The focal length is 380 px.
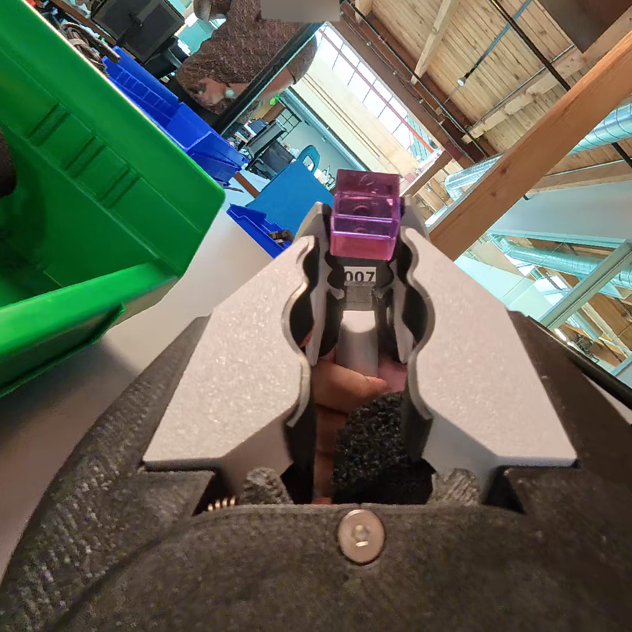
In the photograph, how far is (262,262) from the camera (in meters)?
0.578

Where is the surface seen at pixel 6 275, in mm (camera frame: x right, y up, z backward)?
(-152, 23, -211)

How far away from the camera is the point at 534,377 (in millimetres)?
73

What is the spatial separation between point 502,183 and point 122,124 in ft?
5.745

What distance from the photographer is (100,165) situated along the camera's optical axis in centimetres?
21.6

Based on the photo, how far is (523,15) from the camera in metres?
3.055

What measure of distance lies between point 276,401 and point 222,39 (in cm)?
208.7

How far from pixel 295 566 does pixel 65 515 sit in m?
0.037

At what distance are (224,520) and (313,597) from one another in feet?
0.051

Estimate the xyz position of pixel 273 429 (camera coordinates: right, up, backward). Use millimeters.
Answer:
(-7, -19, -72)

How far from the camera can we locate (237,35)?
164.5cm

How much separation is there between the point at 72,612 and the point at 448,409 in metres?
0.058

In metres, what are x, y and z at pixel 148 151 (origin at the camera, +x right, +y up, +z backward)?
(-0.090, 0.092, -0.215)

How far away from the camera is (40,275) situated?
8.93 inches

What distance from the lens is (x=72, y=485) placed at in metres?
0.069

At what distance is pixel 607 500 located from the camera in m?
0.055

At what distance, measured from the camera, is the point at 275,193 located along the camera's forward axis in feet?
3.011
